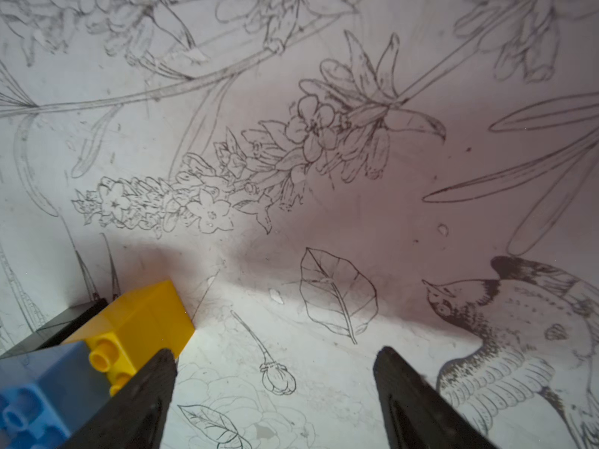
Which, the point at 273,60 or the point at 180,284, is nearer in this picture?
the point at 273,60

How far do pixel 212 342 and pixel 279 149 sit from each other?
10.4 centimetres

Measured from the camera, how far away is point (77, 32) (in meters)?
0.095

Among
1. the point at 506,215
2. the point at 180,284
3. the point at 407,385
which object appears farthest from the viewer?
the point at 180,284

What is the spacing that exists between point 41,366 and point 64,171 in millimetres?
83

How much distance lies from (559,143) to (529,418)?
11.5cm

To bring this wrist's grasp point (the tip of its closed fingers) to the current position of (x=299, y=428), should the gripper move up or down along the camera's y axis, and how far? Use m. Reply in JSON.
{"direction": "down", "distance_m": 0.061}

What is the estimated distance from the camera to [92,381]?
0.093m

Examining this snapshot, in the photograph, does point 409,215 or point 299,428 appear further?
point 299,428

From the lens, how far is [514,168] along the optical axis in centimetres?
9.7

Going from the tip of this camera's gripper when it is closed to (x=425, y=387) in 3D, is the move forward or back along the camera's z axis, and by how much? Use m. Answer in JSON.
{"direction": "back", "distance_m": 0.018}

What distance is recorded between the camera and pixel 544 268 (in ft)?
0.350

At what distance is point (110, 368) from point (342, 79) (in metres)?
0.139

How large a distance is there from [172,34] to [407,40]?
8.6cm

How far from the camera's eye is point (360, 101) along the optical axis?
0.094m

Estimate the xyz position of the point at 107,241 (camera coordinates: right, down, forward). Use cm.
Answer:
(-10.3, 0.8, 12.4)

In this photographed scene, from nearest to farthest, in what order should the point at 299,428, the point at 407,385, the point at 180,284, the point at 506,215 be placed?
the point at 407,385 → the point at 506,215 → the point at 180,284 → the point at 299,428

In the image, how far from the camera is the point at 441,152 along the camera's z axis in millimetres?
97

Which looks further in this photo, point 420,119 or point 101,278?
point 101,278

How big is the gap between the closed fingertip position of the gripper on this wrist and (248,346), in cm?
4.6

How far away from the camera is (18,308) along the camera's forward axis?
0.148 meters

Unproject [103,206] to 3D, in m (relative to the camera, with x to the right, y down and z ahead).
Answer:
(-0.100, -0.008, 0.118)

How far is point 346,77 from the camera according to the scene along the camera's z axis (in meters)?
0.092

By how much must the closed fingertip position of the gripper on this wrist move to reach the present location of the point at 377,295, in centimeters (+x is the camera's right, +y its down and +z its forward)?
(4.3, -2.0, 2.2)

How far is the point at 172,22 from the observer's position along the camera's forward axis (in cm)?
9.1

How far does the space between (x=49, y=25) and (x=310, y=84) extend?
11.4cm

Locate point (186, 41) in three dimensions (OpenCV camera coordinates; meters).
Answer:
(-0.044, -0.066, 0.093)
